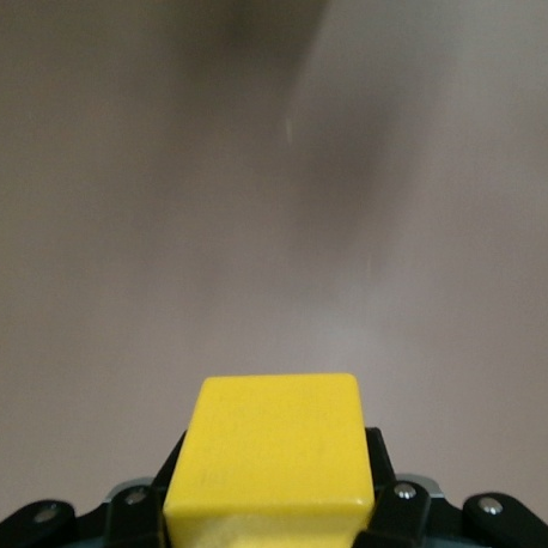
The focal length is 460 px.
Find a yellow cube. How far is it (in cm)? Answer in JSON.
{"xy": [271, 493], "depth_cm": 11.7}
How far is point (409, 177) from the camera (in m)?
0.443
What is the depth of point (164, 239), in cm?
46.3
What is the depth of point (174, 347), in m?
0.475
